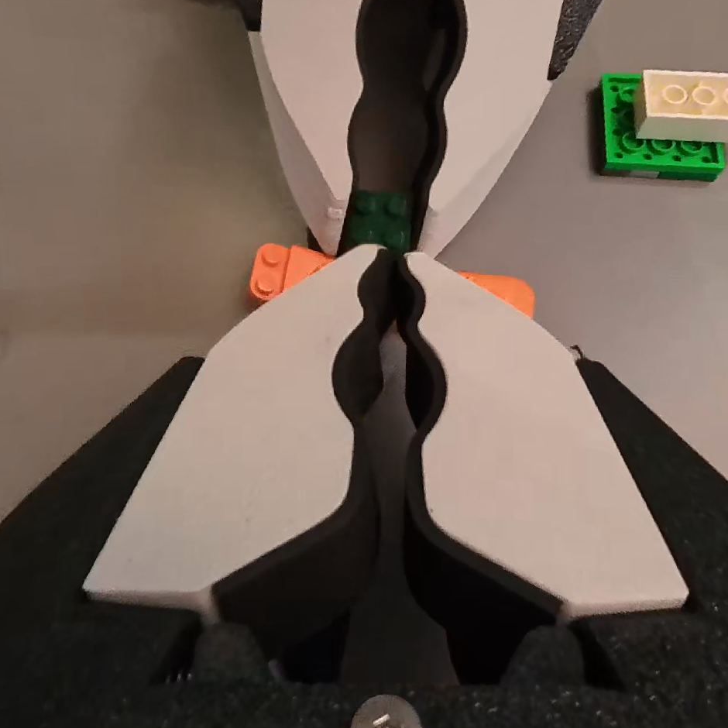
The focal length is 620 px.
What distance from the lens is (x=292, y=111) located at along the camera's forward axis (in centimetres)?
13.6

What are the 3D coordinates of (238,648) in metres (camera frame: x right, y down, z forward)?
(-0.011, 0.026, 0.062)

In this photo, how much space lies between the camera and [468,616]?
0.074m

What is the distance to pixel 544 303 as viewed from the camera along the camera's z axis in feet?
0.531

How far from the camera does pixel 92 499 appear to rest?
0.251 ft

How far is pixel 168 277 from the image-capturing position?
172 mm

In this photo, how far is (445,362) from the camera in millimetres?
94

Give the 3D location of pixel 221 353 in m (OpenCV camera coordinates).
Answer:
(-0.021, -0.003, 0.097)

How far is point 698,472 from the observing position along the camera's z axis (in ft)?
0.252

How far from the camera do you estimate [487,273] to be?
165 mm

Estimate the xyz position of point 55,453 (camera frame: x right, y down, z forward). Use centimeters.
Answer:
(-7.5, 2.0, 16.0)

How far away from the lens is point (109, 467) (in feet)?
0.263
